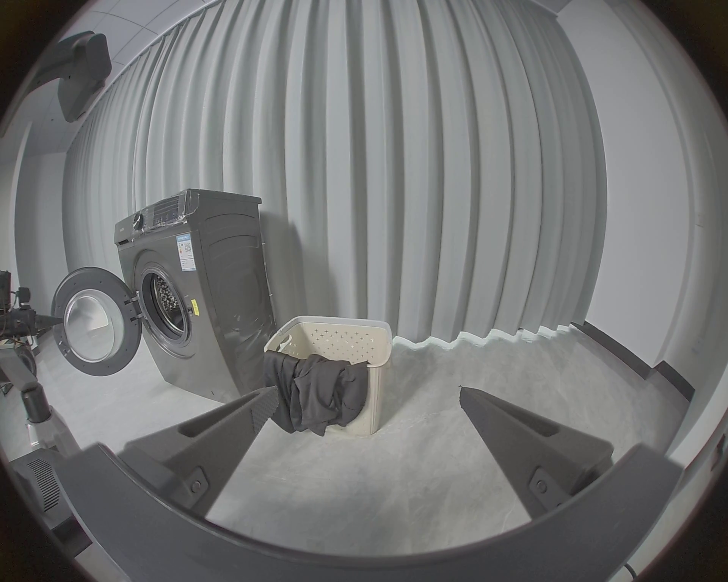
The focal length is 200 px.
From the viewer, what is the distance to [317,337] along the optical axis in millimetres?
773

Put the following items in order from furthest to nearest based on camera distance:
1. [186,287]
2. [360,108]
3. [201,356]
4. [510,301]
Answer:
[510,301] > [360,108] > [201,356] > [186,287]

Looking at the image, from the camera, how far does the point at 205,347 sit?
57.1 cm

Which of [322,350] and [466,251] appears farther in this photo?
[466,251]

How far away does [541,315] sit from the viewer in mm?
1038

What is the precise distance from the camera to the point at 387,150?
795 millimetres

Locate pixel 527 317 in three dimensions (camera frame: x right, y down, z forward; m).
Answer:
(1.100, 0.185, 1.085)

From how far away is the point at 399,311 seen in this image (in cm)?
112.2

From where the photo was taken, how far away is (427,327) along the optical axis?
112.3 cm

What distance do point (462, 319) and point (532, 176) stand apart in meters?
0.925

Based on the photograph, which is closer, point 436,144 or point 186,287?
point 186,287

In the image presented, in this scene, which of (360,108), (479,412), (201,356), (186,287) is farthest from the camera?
(360,108)

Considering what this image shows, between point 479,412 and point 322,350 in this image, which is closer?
point 479,412

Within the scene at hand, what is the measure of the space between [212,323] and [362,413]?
1.834ft

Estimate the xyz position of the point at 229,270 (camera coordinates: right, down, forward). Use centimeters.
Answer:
(-48.1, -7.0, 61.9)

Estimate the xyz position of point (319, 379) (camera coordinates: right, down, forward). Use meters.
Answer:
(-0.118, 0.236, 0.485)

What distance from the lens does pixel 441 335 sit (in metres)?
1.125

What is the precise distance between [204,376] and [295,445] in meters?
0.456

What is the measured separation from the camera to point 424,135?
77.0cm

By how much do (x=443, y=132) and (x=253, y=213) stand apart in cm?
100.0

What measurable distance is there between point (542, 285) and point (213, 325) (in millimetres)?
1681

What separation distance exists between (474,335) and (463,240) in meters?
0.605

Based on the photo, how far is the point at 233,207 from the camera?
2.018 feet
